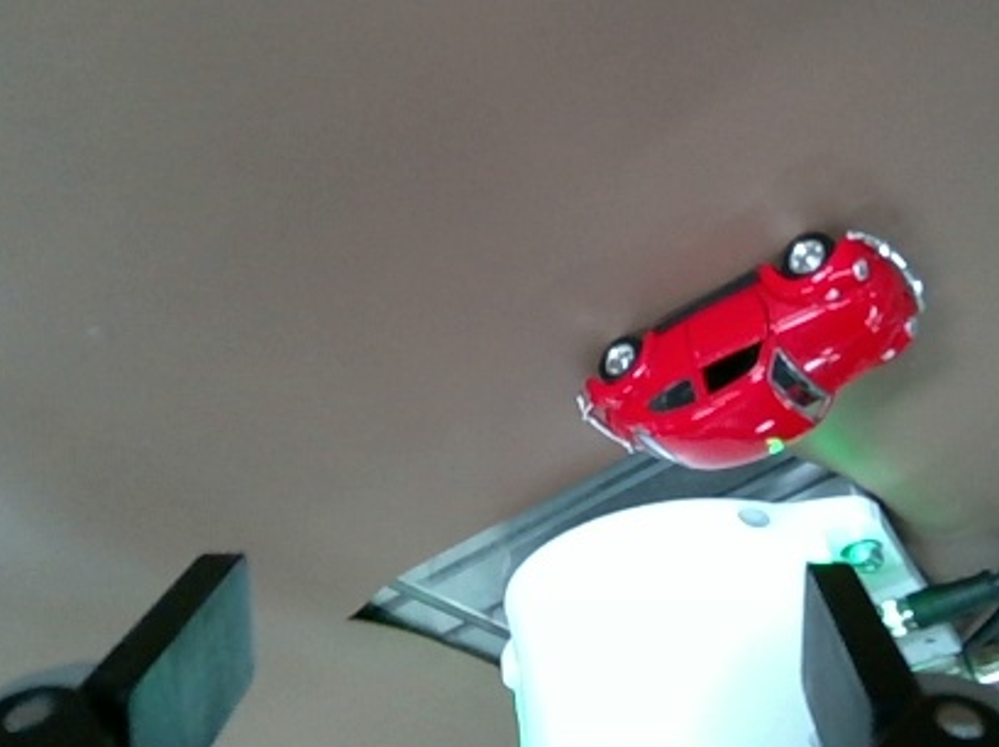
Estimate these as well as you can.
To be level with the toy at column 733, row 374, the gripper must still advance 4.4 inches.
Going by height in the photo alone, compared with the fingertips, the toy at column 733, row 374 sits higher.
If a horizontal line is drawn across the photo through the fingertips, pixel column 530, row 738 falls below it.
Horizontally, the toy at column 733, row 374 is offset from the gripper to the right.
